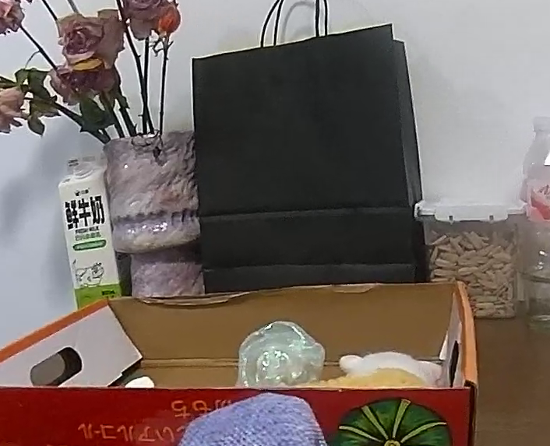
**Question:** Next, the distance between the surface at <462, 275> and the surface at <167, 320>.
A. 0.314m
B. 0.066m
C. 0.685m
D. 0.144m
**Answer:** A

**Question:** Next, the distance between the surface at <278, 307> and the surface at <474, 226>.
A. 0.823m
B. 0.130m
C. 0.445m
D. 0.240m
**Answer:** D

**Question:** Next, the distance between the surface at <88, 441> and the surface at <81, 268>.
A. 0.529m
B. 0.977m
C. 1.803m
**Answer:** A

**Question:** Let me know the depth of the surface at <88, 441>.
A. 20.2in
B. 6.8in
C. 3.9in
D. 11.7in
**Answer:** D

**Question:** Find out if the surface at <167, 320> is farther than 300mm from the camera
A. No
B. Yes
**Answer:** B

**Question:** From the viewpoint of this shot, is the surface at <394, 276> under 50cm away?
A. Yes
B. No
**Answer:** B

